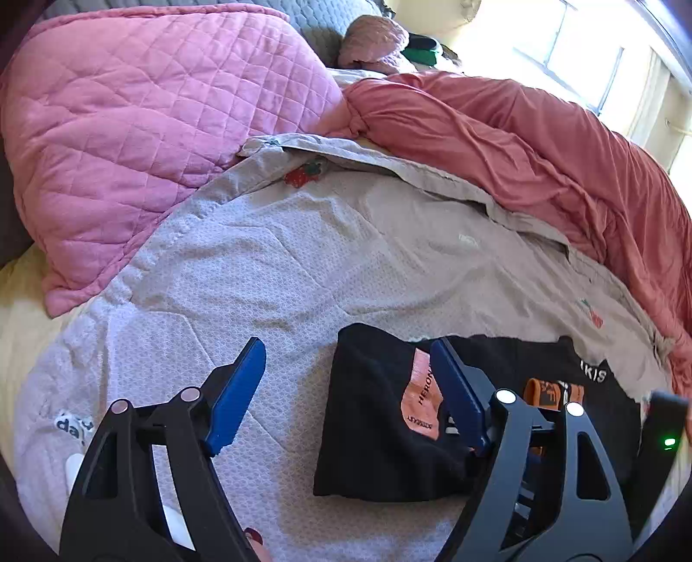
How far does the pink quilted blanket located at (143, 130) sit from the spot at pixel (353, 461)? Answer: They're about 15 in apart.
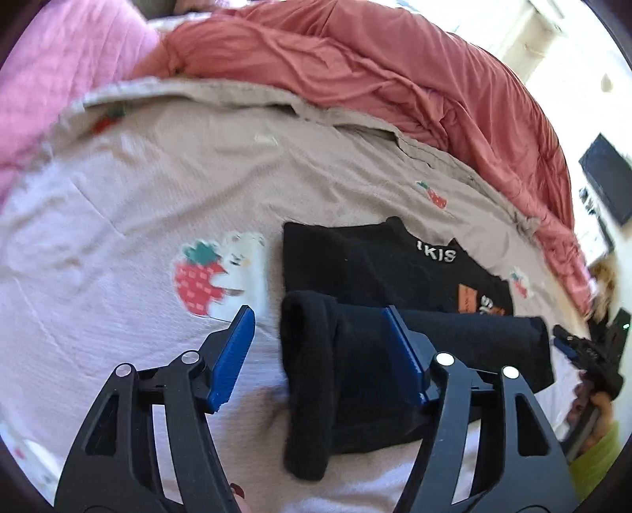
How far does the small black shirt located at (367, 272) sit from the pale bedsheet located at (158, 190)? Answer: They're about 9 in apart.
